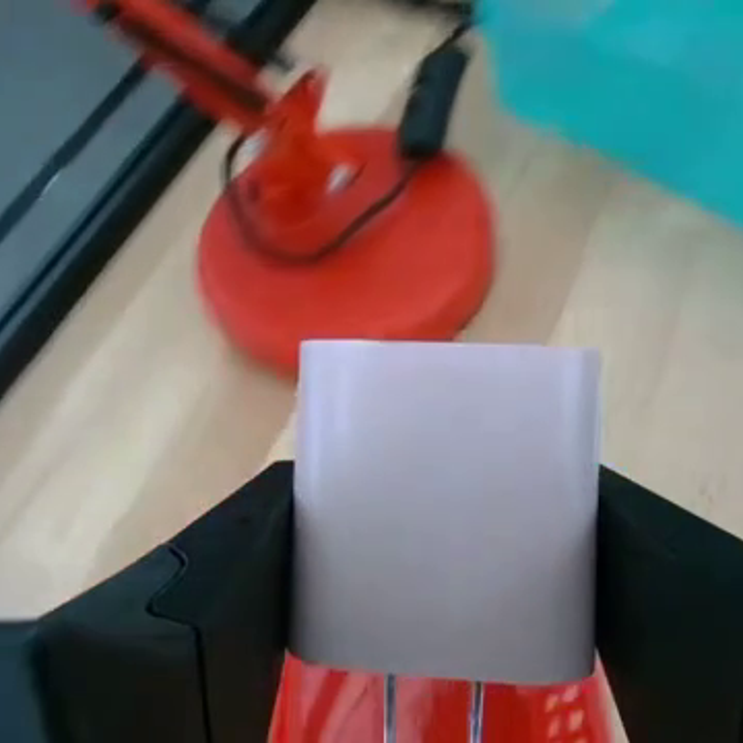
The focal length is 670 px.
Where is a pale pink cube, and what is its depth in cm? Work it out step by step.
Pixel: (448, 506)
Endpoints: (440, 675), (450, 343)
Size in pixels = sqrt((450 - 440)**2 + (675 - 343)**2) = 332 px
True size ~ 4.0 cm
Depth = focal length * true size / size in pixels = 670 * 4.0 / 332 = 8.1 cm
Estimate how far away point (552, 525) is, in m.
0.081
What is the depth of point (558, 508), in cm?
8.1
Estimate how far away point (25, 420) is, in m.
0.315
